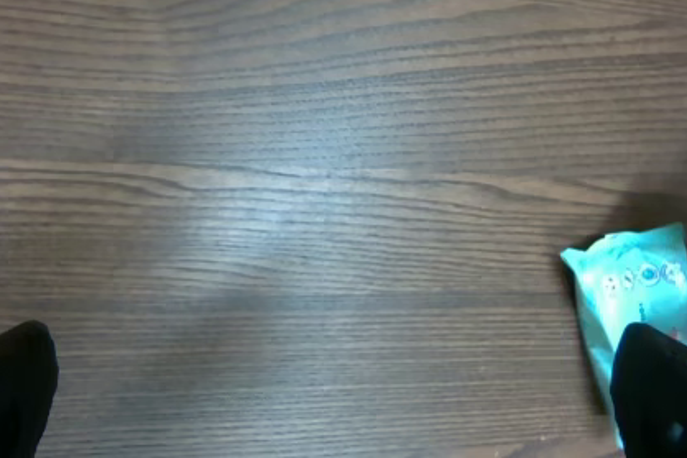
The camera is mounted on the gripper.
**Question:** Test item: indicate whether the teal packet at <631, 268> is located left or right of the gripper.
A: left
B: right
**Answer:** B

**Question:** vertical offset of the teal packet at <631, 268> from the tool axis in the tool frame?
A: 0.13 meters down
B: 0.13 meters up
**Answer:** A

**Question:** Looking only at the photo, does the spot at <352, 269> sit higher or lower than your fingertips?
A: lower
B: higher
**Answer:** B

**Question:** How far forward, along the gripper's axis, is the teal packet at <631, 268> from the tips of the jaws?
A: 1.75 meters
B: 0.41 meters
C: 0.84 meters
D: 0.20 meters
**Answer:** D

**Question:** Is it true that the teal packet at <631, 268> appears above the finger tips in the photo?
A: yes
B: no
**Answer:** A

